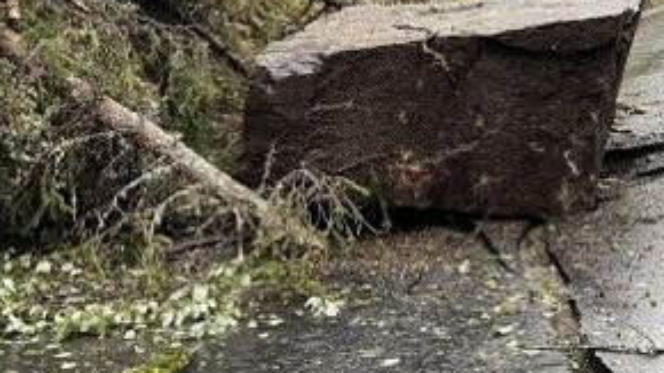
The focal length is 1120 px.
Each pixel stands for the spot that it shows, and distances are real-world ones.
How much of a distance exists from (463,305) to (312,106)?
1903 mm

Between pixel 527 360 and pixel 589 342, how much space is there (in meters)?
0.39

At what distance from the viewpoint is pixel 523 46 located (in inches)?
290

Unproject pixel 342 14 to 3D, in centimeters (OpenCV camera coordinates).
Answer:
(9, -142, 924)

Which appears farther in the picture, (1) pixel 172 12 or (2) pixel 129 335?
(1) pixel 172 12

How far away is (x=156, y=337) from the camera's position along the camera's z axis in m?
6.26

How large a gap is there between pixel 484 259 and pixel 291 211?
4.11ft

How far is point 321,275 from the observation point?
7.09 m

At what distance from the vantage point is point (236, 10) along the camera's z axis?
1205cm

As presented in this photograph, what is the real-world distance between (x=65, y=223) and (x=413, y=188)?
2.45 metres

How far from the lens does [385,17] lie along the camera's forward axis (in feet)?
28.7

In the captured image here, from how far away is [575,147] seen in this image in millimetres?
7563

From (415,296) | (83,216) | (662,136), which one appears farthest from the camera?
(662,136)

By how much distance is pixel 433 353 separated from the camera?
5.65 m

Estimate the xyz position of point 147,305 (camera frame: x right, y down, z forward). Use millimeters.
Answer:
(-1046, 675, 6579)

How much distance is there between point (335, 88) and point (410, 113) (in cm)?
53

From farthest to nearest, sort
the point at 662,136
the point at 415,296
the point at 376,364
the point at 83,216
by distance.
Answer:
the point at 662,136 → the point at 83,216 → the point at 415,296 → the point at 376,364

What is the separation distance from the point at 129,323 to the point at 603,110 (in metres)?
3.47

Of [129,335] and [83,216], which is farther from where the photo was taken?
[83,216]

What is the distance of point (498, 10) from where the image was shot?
8.32 meters

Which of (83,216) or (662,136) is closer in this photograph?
(83,216)

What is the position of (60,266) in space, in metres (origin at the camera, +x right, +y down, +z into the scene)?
(-1.74, 0.51, 7.43)

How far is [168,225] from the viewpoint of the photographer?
26.4 feet
